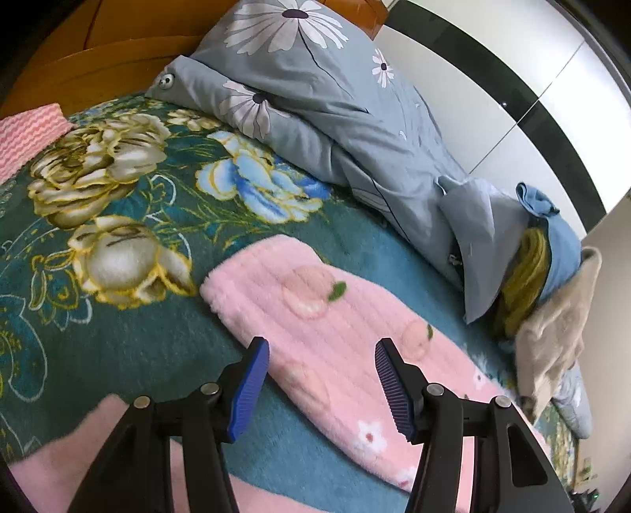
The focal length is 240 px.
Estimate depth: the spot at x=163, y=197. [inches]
7.7
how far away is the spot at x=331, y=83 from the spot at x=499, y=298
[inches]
16.0
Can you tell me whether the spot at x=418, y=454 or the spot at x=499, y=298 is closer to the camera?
spot at x=418, y=454
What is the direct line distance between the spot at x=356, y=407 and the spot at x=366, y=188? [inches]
10.5
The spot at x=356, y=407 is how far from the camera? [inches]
6.2
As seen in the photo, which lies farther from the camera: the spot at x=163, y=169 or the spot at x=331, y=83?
spot at x=331, y=83
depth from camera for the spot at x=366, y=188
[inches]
12.3
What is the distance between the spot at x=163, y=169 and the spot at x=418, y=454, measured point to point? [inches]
14.9
